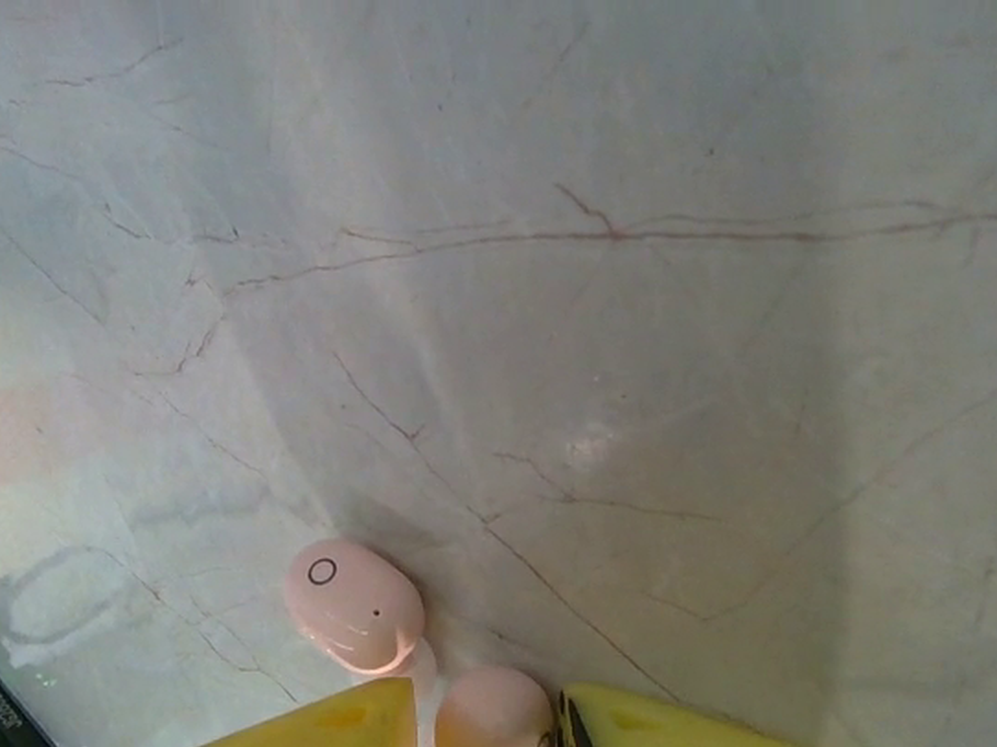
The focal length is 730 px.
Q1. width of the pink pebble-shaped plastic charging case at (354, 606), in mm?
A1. 14 millimeters

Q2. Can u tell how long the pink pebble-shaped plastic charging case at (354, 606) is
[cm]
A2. 2.1 centimeters

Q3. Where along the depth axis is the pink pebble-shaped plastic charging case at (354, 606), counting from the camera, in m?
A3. 0.097 meters

